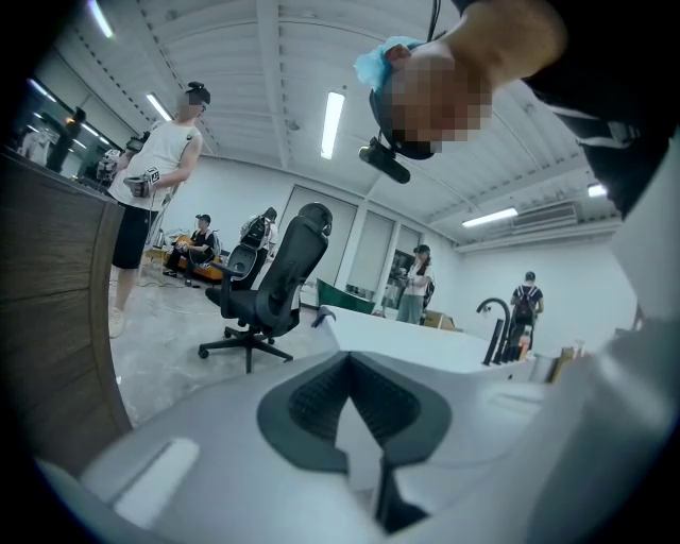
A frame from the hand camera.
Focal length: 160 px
Give the pixel coordinates of the office chair. Return JSON.
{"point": [270, 287]}
